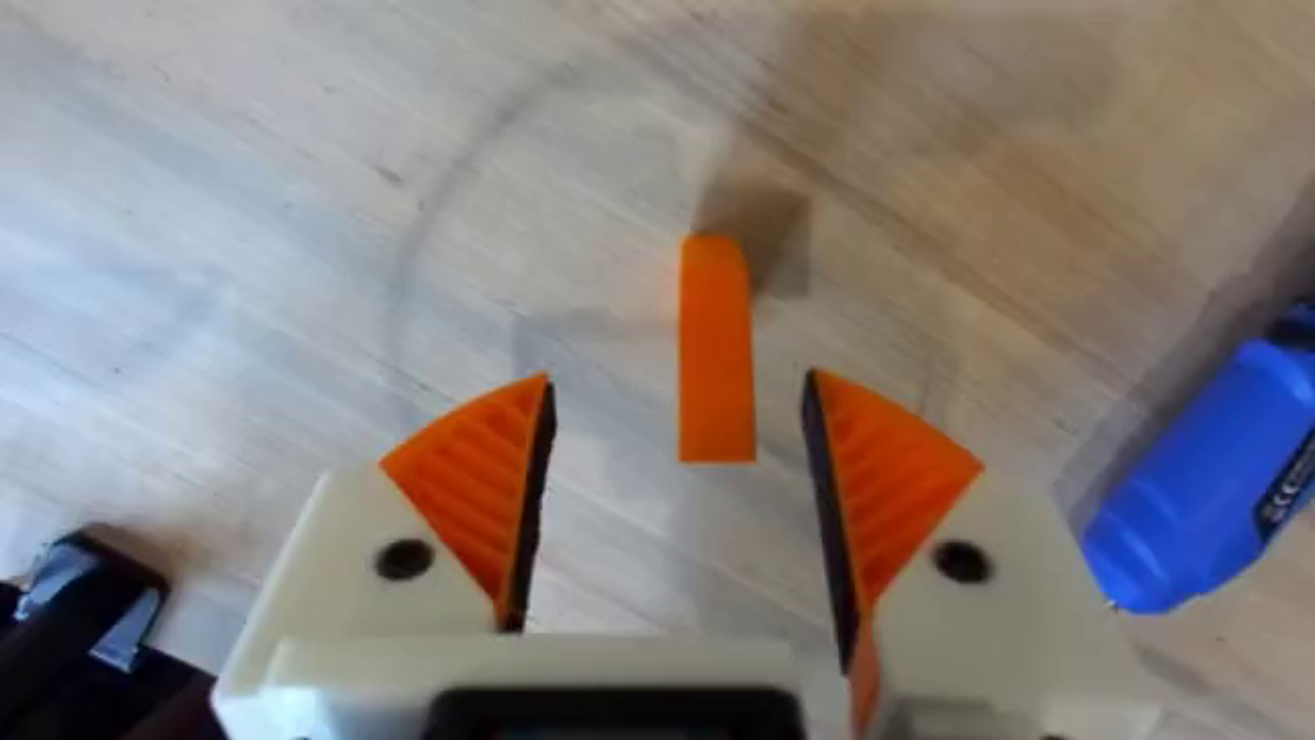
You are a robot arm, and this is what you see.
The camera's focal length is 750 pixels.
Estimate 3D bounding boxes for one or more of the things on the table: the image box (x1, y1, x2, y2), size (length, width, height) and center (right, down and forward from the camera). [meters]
- orange block: [678, 234, 756, 462]; [0.039, 0.019, 0.088]; [0.015, -0.013, 0.219] m

